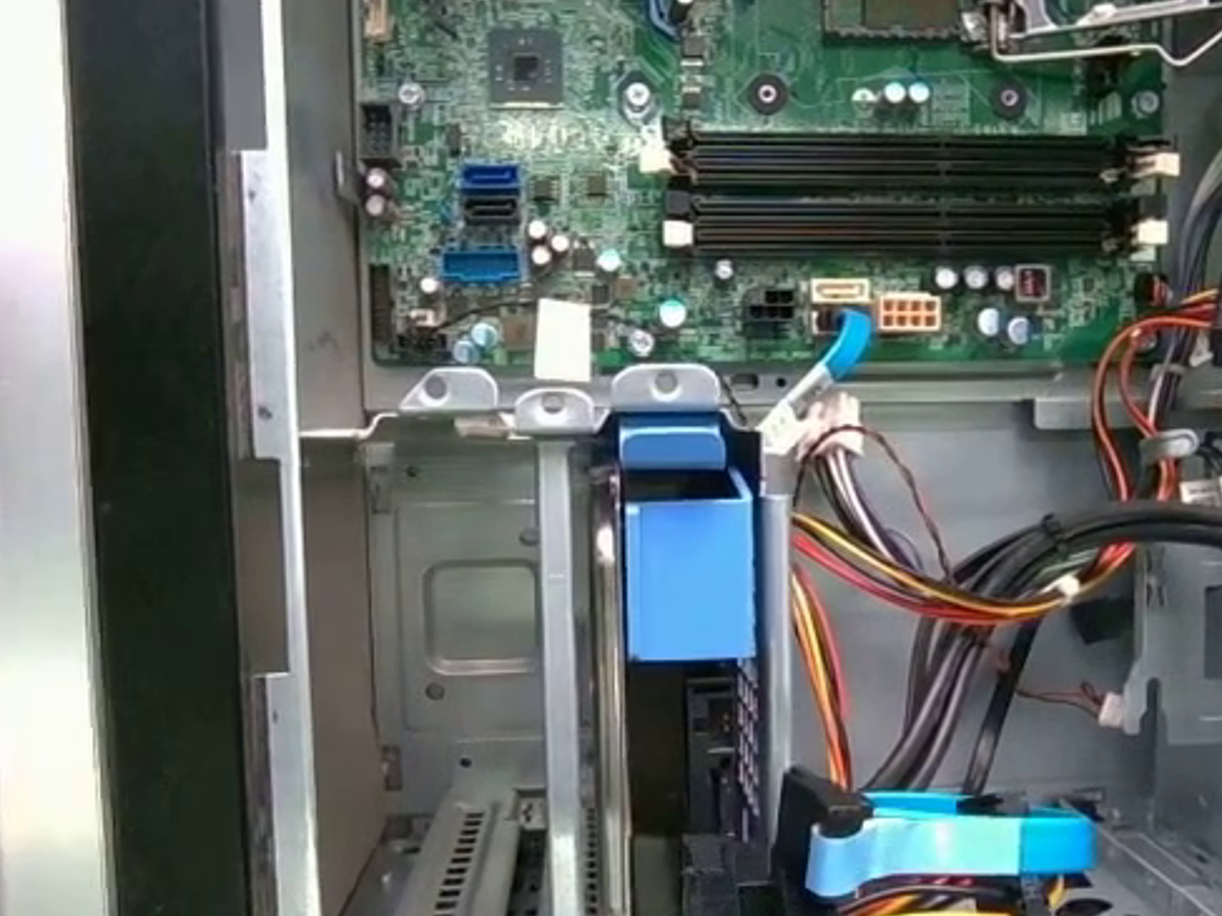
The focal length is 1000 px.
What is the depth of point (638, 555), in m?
0.16
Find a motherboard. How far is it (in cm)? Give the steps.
Location: (706, 111)
Opposite edges: (360, 127), (1160, 127)
Size in pixels = 1160 − 360 = 800 px
True size ≈ 24.9 cm
Depth = focal length × true size ÷ size in pixels = 1000 × 24.9 ÷ 800 = 31.1 cm
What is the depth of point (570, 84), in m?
0.30
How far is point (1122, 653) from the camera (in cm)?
34.2
